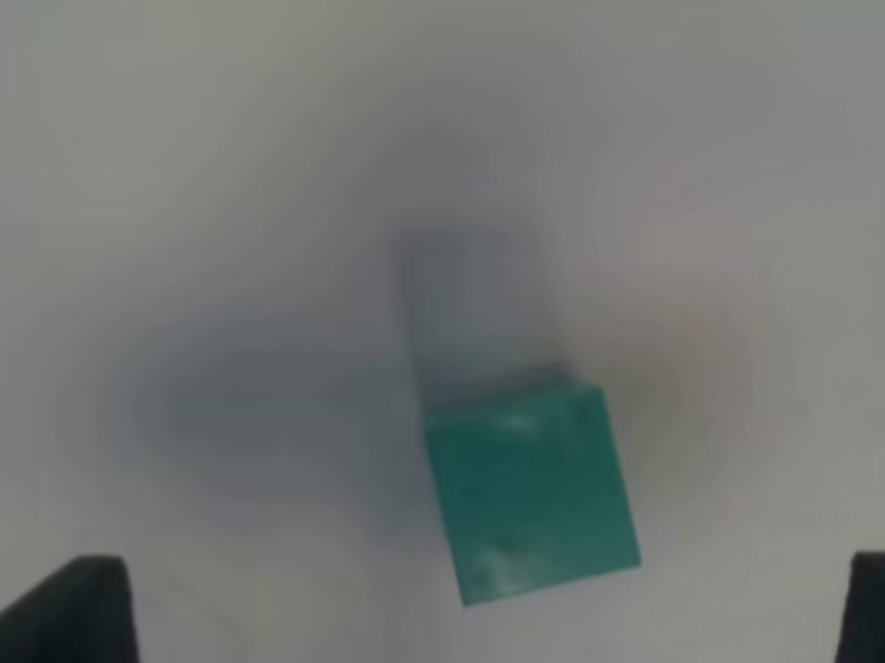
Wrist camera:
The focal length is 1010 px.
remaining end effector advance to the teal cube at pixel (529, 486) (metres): 0.092
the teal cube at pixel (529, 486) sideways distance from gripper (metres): 0.009 to the right
